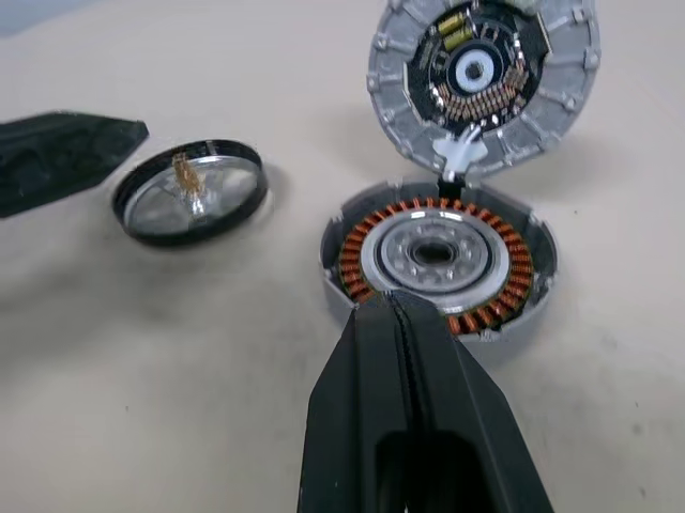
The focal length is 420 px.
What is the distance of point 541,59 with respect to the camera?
0.17 meters

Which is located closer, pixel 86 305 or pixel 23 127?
pixel 23 127

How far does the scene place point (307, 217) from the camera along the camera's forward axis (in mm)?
228

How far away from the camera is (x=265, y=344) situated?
175 mm

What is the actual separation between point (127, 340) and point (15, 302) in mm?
71

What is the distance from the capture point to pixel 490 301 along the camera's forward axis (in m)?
0.15

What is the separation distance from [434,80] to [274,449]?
16.3cm

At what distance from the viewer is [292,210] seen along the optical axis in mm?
234

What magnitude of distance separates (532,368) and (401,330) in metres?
0.10

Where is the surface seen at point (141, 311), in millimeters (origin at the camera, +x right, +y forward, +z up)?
(-90, 193, -25)

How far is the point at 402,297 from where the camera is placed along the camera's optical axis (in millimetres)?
89

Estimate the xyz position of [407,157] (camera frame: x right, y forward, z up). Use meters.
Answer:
(0.032, 0.196, 0.046)

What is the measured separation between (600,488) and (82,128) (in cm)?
20.5

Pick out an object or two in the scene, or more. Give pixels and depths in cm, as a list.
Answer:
- motor housing (440, 262): 16.7 cm

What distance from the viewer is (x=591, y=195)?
0.715 ft

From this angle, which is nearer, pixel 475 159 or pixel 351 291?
pixel 351 291

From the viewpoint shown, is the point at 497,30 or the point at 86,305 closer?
the point at 497,30

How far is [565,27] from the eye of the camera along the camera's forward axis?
158 mm
